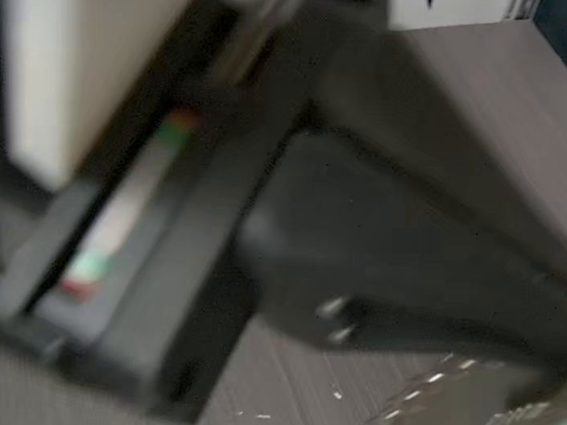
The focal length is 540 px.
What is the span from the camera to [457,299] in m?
0.09

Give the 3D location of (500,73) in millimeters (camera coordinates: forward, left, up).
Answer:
(678, -275, 165)

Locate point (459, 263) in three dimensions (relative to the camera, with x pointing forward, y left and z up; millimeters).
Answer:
(87, -29, -8)

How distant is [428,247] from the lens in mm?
87

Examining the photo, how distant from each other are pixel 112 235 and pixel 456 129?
0.187 ft

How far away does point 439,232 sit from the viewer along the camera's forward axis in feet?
0.29

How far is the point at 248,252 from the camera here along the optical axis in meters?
0.09

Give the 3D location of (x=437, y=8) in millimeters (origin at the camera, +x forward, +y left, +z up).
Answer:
(786, -221, 267)

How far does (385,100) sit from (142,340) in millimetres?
52

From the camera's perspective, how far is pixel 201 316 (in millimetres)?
85

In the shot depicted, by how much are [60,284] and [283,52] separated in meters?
0.05

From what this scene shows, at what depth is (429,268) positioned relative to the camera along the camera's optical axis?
0.285ft

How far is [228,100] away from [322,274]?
0.03 meters

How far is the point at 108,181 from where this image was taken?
9.0 centimetres

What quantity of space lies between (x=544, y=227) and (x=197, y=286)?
6.0 centimetres

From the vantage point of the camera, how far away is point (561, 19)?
2.428 ft

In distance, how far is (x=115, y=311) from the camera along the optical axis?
3.20 inches
